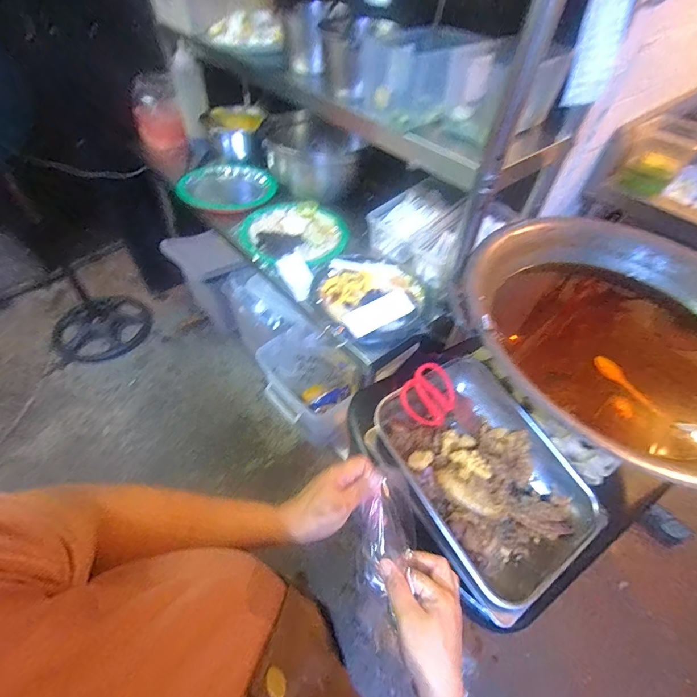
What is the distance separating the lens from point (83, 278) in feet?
6.216

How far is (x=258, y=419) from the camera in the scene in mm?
1424

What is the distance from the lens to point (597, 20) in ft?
1.559

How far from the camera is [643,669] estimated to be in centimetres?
105.6

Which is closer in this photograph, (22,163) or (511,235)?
(511,235)

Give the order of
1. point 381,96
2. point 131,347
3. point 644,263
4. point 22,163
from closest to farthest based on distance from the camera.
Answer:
1. point 381,96
2. point 644,263
3. point 22,163
4. point 131,347

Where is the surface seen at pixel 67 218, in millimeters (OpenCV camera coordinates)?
(-1092, -506, 1447)

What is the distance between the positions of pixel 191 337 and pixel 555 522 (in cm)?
158.1

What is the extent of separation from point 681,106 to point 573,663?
5.941ft

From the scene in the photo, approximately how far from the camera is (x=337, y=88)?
2.485ft

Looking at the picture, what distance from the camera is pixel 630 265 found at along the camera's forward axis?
770 millimetres

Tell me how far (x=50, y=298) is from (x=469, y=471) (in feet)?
7.026

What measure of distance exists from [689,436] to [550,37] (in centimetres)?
56.7

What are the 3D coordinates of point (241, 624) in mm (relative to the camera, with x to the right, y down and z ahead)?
(-69, 177, 238)

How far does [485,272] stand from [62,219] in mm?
1609

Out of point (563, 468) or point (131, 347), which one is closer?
point (563, 468)

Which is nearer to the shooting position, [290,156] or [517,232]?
[517,232]

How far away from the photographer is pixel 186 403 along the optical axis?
59.25 inches

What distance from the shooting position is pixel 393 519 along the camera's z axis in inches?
23.06

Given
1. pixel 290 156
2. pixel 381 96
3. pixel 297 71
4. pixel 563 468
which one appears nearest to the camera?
pixel 563 468

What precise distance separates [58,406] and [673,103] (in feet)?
7.795

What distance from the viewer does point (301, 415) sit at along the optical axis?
3.618 ft

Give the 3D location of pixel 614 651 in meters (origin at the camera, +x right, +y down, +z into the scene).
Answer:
(0.793, 0.901, 1.106)
